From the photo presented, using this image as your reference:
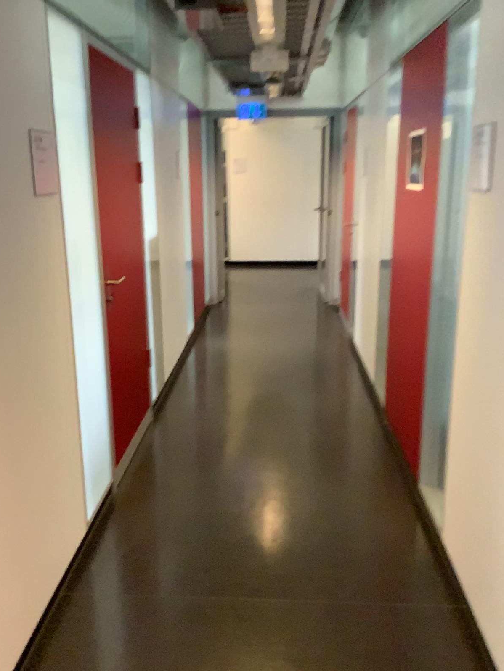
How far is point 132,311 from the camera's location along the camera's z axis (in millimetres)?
3426

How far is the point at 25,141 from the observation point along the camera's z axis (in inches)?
81.8

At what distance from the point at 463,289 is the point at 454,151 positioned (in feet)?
2.67

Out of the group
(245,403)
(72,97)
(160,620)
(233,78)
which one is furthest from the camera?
(233,78)

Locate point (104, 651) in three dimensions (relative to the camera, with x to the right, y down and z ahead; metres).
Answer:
(-0.50, 1.07, 2.24)

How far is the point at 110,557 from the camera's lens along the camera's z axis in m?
2.76

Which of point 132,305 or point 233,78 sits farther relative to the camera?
point 233,78

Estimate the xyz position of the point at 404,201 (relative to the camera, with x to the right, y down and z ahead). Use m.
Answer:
(0.84, -0.75, 3.73)

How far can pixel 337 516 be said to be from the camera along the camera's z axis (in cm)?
311

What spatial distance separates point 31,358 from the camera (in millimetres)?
2211

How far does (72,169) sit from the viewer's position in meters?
2.51

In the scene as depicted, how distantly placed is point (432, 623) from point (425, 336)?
49.0 inches

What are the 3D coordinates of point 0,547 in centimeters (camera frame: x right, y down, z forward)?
(-74, 62, 193)

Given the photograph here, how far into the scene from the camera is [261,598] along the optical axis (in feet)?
8.27

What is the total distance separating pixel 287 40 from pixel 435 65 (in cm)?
92

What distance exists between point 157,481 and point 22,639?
1435mm

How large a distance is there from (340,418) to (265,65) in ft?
8.14

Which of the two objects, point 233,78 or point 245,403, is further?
point 233,78

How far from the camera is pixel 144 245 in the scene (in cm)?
364

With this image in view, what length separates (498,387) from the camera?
6.85 ft

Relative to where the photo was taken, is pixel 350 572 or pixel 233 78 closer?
pixel 350 572

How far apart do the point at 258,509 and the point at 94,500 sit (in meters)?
0.77

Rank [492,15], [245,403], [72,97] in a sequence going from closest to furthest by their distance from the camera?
[492,15], [72,97], [245,403]
